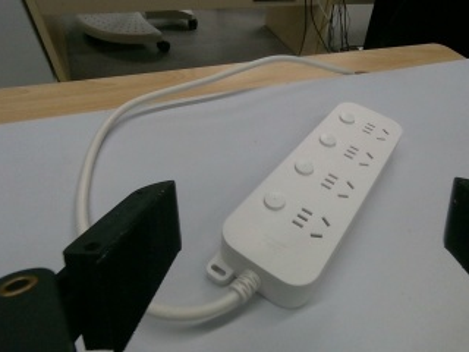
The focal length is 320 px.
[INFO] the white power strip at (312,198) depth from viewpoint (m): 0.224
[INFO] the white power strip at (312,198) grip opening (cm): 6.5
